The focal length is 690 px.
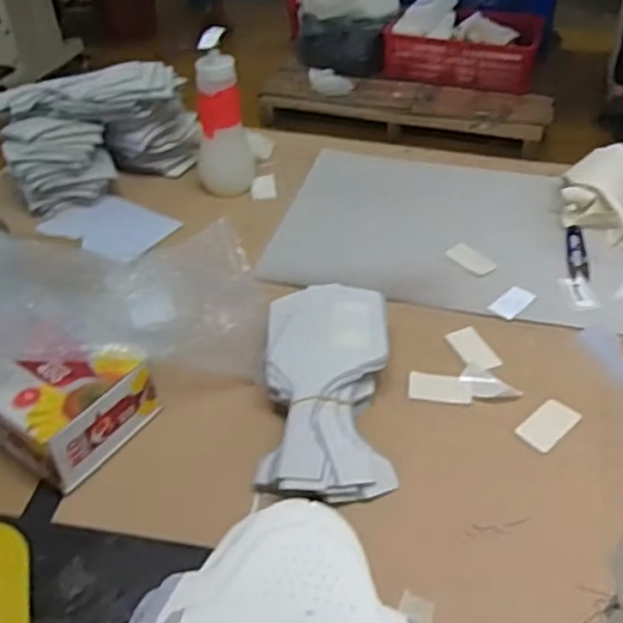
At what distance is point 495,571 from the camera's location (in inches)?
19.38

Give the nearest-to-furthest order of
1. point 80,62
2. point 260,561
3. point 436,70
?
point 260,561 → point 436,70 → point 80,62

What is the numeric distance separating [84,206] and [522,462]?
586mm

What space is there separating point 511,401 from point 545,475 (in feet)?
0.249

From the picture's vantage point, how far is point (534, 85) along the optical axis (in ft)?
7.497

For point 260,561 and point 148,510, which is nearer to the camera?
point 260,561

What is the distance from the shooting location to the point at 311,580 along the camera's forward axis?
44.9 cm

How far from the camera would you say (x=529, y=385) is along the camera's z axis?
609mm

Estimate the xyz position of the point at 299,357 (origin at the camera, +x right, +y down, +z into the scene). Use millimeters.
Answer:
(-10, 38, 588)

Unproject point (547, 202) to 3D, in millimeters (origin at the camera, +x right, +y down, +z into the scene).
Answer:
(282, -131, 805)

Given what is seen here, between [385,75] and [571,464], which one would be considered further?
[385,75]

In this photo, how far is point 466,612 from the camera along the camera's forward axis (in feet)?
1.553

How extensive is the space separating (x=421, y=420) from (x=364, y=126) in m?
1.875

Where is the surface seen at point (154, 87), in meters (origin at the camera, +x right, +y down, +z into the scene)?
(-0.188, -0.271, 0.820)

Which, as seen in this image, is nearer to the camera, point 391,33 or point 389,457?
point 389,457

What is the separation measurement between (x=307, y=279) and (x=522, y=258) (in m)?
0.240

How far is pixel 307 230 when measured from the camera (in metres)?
0.761

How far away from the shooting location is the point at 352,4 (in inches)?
91.48

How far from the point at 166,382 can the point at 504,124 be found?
6.074ft

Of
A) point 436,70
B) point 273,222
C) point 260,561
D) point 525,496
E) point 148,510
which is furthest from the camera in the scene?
point 436,70

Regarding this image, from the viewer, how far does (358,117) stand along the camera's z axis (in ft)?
7.318

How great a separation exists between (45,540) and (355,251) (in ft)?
1.340

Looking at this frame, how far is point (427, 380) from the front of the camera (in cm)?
61.5
